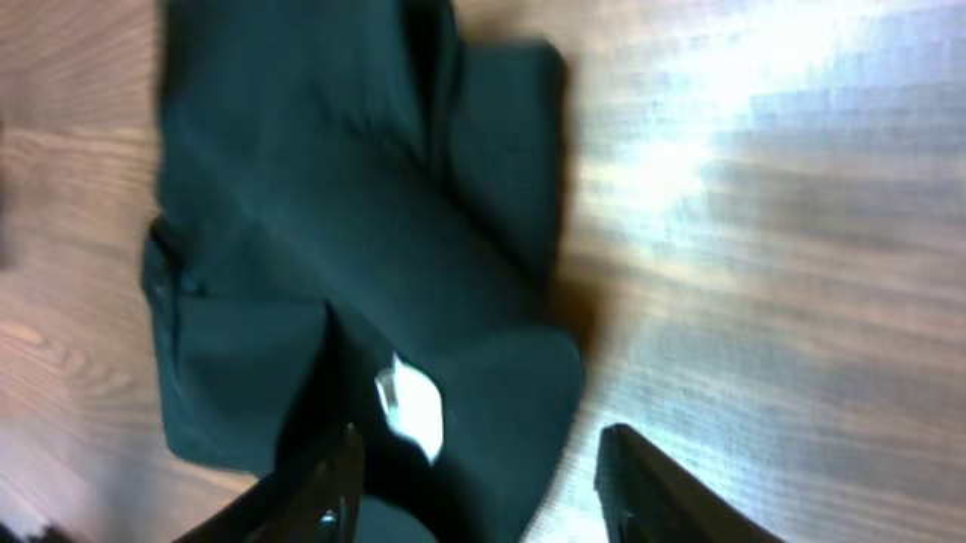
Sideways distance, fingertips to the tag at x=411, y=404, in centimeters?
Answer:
2.5 cm left
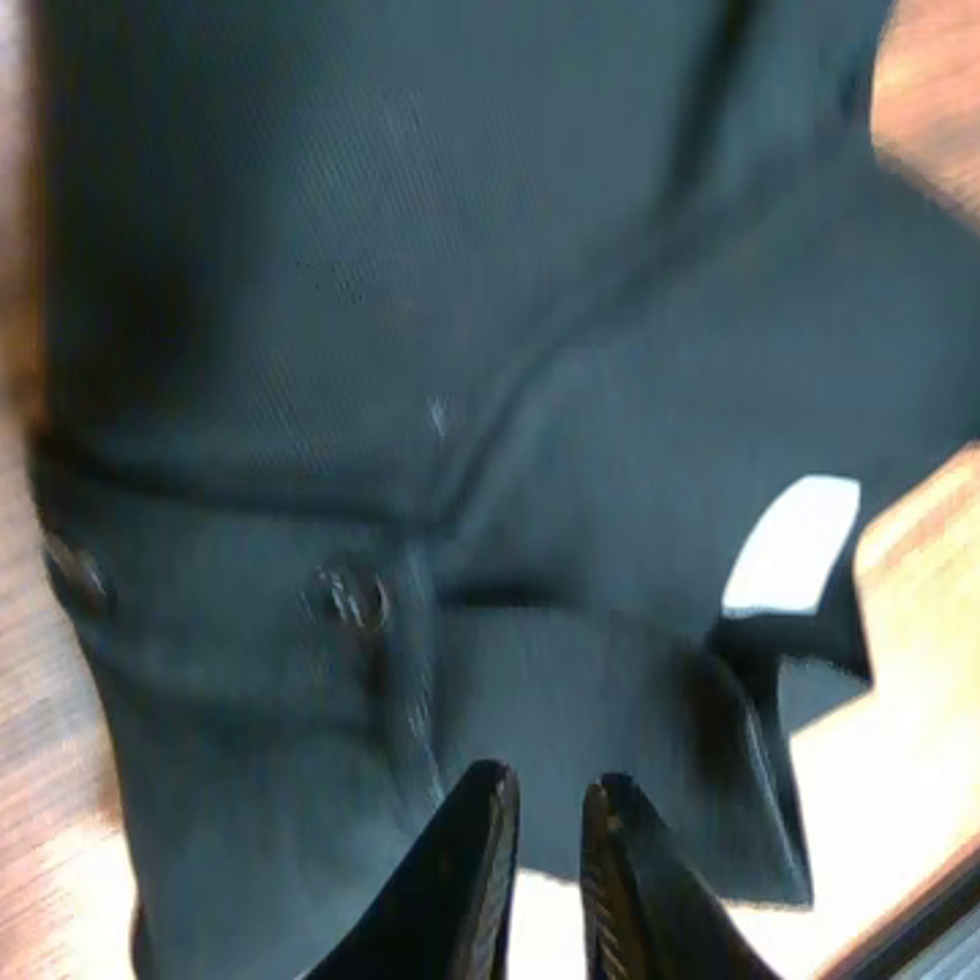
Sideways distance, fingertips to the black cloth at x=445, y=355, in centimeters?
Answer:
2.3 cm left
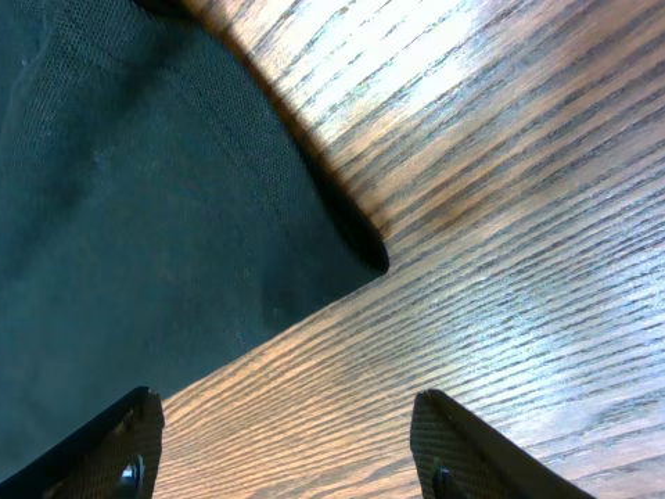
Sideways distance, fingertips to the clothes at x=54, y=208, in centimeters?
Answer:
8.3 cm left
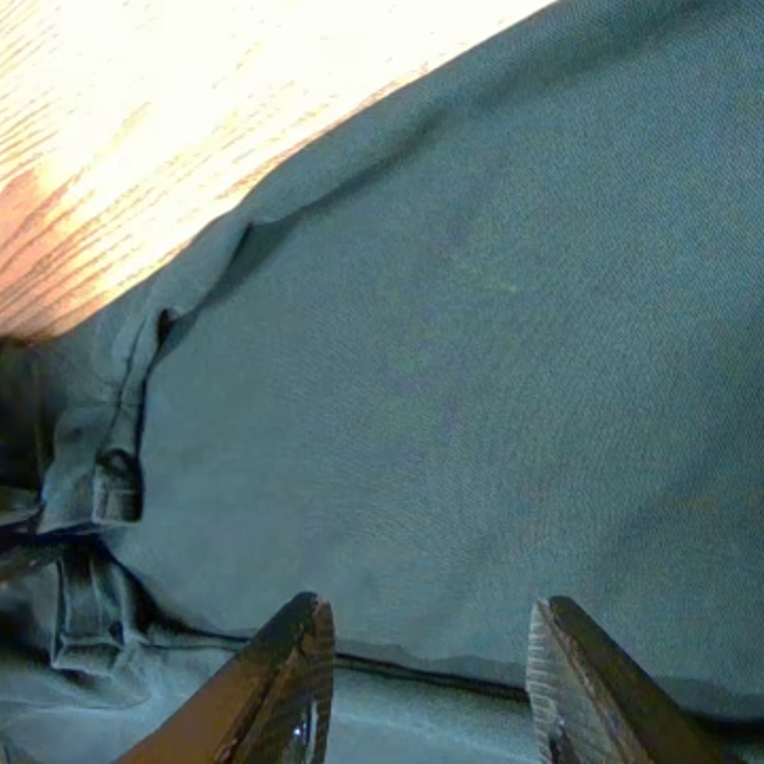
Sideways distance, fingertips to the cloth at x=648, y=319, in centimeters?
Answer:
5.9 cm right
